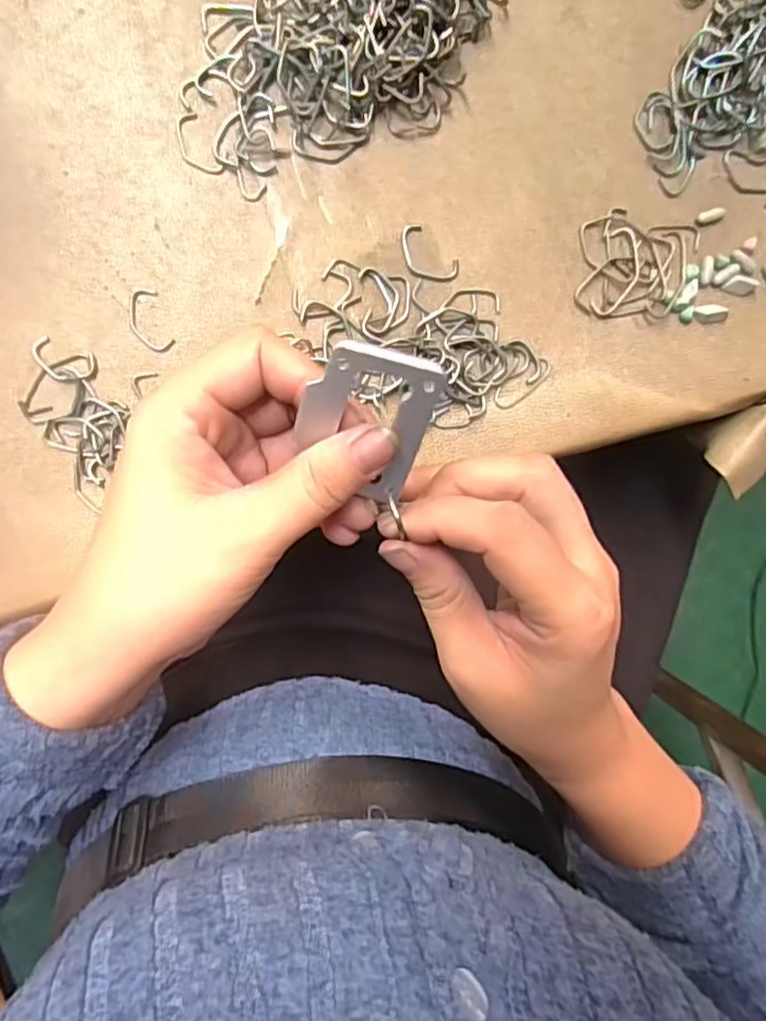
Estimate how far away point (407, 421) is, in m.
0.19
